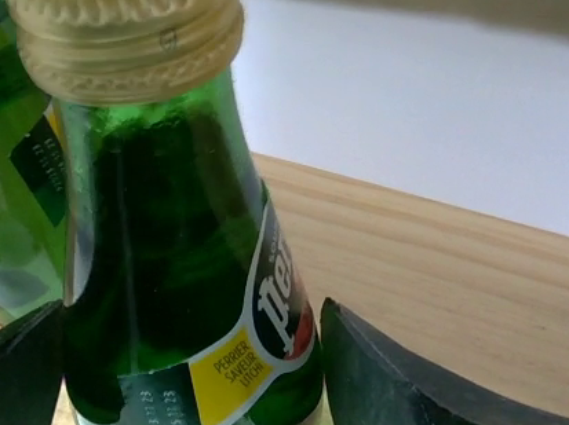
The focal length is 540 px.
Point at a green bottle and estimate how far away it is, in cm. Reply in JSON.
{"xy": [193, 365], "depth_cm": 10.5}
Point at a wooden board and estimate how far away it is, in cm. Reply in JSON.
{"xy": [532, 312], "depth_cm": 21.9}
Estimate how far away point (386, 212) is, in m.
0.26
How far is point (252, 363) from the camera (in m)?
0.11
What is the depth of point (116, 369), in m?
0.11
